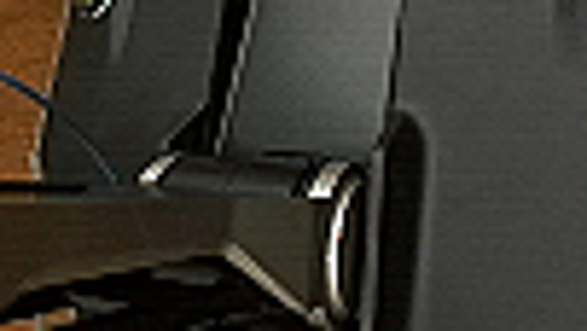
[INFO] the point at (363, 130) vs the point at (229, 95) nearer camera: point at (363, 130)
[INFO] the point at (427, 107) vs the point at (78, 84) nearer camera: point at (427, 107)
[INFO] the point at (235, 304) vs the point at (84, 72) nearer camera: point at (235, 304)
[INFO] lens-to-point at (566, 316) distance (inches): 14
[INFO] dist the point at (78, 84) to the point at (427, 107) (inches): 16
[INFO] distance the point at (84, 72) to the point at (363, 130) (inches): 13
